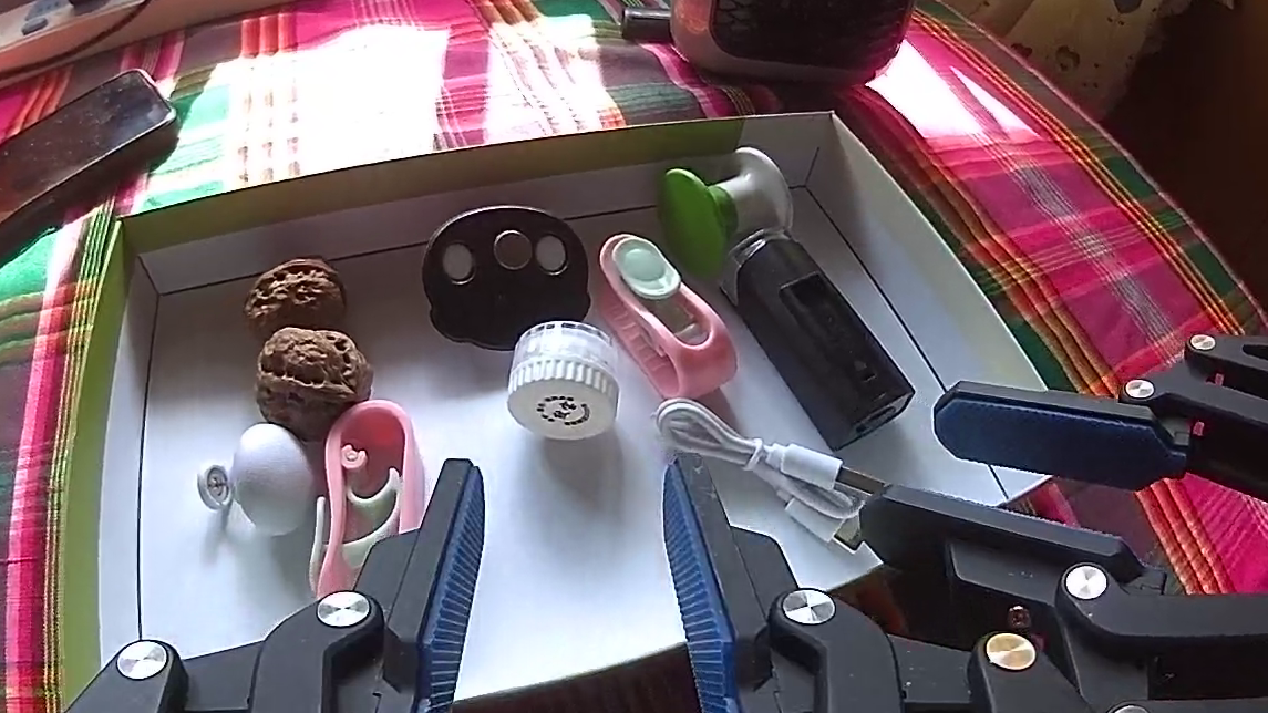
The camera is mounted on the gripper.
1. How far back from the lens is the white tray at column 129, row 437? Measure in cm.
About 15.2 centimetres from the camera.
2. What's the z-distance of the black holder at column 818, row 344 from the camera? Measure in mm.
I'd estimate 175 millimetres.
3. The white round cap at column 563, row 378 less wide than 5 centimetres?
Yes
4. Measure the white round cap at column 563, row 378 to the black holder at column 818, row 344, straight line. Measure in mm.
~72 millimetres
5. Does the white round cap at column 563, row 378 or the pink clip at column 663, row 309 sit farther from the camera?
That would be the pink clip.
